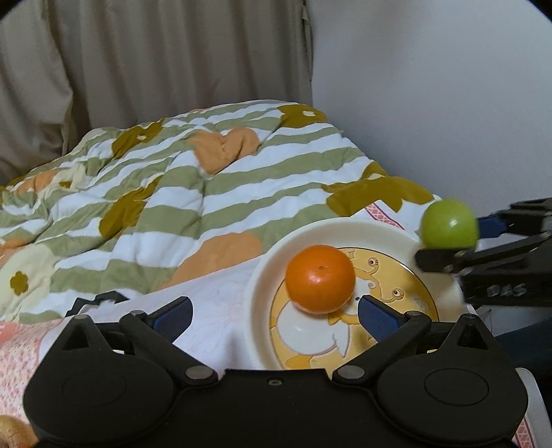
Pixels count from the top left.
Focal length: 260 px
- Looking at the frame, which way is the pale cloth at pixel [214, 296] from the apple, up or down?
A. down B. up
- A
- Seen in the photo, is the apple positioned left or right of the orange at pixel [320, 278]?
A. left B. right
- B
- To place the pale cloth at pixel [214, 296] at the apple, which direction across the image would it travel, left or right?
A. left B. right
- B
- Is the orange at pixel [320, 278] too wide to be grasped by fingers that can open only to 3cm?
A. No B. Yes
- B
